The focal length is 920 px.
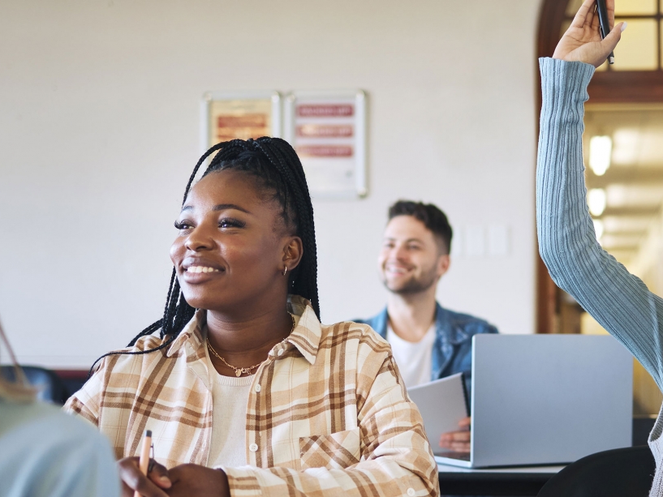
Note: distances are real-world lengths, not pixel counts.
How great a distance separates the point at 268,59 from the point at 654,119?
7.99ft

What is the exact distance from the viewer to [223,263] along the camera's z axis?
4.55 feet

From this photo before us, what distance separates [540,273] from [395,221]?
4.05ft

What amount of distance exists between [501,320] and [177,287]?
276 cm

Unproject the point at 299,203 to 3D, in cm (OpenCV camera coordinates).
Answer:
(-5, -8, 155)

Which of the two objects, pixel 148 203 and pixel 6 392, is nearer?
pixel 6 392

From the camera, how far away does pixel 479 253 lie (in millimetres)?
4144

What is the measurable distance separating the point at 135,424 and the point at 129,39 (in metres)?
3.46

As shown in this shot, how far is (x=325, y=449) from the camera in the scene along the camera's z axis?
52.1 inches

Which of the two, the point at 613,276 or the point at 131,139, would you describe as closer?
the point at 613,276

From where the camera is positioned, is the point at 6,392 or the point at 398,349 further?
the point at 398,349

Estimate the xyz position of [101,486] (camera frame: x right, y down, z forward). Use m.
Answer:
(-0.18, 0.19, 0.75)

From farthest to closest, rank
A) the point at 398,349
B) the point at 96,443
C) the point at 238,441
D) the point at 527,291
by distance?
the point at 527,291, the point at 398,349, the point at 238,441, the point at 96,443

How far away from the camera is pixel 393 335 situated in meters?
3.11

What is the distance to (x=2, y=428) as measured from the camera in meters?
0.77

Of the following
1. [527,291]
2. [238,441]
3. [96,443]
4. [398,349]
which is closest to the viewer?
[96,443]

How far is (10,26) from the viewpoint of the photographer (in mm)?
4659

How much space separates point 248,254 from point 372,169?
2909 mm

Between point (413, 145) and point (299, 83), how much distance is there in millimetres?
614

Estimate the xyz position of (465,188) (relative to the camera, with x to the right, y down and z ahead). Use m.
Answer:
(0.61, -0.27, 4.17)

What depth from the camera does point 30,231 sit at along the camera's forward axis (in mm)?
4623

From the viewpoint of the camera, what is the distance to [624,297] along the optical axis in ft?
5.15
